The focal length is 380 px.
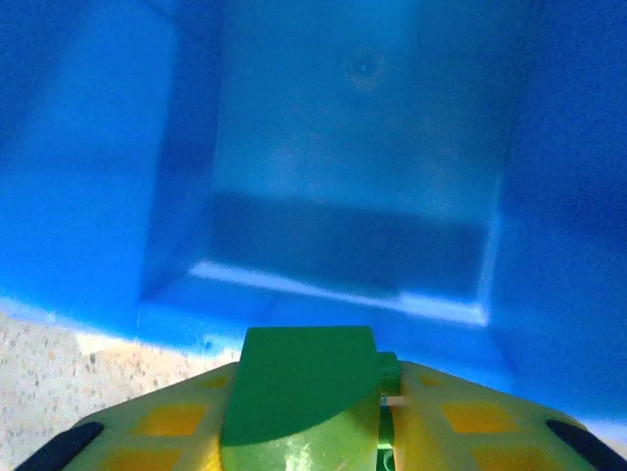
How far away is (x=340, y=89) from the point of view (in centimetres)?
16.3

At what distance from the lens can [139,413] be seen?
67 millimetres

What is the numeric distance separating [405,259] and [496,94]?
0.077m

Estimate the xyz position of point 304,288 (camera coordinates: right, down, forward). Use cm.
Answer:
(-0.5, 2.3, 17.7)

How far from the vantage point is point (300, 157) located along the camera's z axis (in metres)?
0.170

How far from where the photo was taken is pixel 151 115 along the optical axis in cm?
12.9

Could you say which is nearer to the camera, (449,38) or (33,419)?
(449,38)

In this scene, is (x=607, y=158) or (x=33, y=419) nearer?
(x=607, y=158)

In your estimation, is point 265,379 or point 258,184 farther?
point 258,184

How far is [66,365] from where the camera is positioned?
0.694 feet

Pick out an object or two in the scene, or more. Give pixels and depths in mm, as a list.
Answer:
- translucent blue plastic three-bin tray (98,196): 110 mm
- small green studded plastic lego (304,392): 74 mm

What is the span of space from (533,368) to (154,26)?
0.538 ft

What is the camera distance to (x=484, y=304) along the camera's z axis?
16.4 cm

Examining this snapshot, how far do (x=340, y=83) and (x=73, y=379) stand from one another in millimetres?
211

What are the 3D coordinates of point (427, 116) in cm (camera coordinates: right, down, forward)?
(4.7, -5.1, 15.9)

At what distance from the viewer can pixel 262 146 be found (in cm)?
17.2

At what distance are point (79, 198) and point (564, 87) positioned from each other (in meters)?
0.155

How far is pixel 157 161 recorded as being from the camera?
13.5cm
